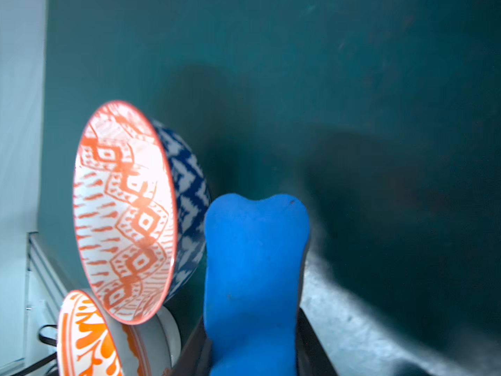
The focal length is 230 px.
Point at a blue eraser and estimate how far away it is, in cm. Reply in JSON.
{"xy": [257, 234], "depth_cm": 7.6}
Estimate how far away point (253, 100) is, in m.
0.15
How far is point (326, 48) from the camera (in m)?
0.12
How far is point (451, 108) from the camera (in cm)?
9.3
